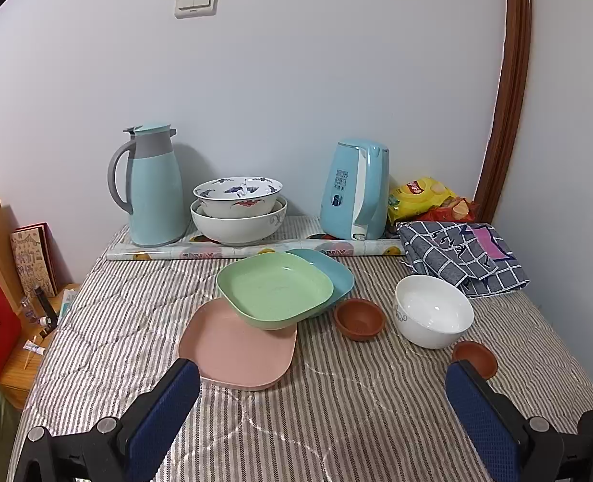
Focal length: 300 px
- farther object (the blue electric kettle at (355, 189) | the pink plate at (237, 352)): the blue electric kettle
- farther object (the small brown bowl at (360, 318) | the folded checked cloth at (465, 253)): the folded checked cloth
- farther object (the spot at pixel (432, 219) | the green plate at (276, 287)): the spot at pixel (432, 219)
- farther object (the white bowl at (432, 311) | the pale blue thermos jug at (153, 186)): the pale blue thermos jug
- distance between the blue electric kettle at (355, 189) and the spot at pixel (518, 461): 54 centimetres
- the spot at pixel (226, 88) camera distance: 57 centimetres
